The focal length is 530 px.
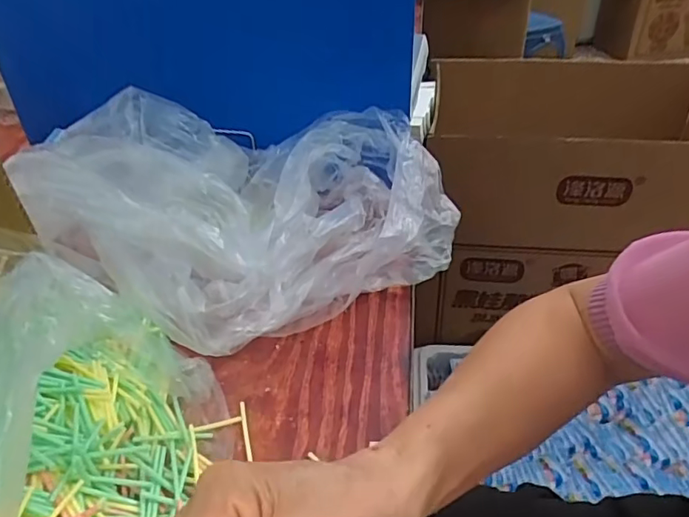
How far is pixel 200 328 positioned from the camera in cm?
46.0

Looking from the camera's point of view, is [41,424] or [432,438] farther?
[41,424]

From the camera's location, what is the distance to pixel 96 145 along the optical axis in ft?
1.73

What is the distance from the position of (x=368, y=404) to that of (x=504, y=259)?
0.54 metres

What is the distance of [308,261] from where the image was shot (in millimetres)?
549

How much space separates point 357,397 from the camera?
47.8cm

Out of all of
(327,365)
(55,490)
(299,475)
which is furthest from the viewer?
(327,365)

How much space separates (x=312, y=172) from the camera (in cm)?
65.3

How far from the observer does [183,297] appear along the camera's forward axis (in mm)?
453

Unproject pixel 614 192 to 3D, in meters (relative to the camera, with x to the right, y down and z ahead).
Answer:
(0.417, -0.101, 0.818)

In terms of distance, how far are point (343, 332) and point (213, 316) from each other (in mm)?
138

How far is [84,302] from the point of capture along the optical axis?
446 mm

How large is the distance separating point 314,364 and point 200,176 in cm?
21.7

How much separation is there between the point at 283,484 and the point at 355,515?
0.03 metres

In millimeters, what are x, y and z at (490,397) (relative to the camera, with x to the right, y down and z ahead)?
(80, 76, 292)

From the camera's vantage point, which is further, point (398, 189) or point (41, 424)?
point (398, 189)

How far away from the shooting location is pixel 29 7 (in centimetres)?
68.1

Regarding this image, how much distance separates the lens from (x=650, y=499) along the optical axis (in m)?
0.47

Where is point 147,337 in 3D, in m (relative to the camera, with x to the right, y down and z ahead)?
(-0.176, 0.070, 0.480)

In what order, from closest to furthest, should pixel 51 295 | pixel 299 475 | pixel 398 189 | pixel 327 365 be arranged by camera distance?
pixel 299 475 → pixel 51 295 → pixel 327 365 → pixel 398 189

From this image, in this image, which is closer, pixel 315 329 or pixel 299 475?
pixel 299 475

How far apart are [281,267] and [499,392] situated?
0.29 meters

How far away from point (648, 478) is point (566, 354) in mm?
633
